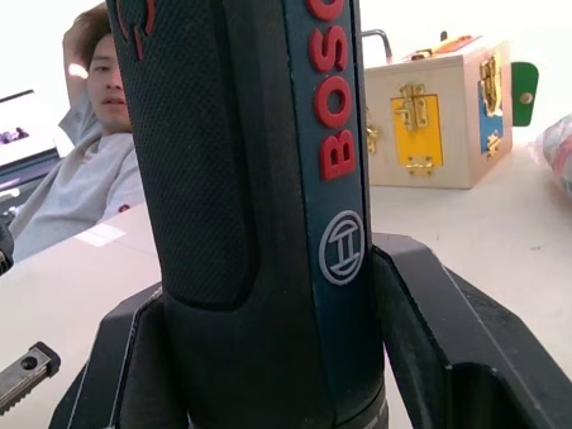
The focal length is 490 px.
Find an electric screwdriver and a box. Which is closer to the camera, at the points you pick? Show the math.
Electric screwdriver: at (239, 53), depth ≈ 5.9 cm
Box: at (439, 104), depth ≈ 47.9 cm
Depths: 5.9 < 47.9
Answer: electric screwdriver
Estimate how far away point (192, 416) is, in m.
0.087
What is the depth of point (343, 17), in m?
0.066
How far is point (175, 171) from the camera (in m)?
0.068
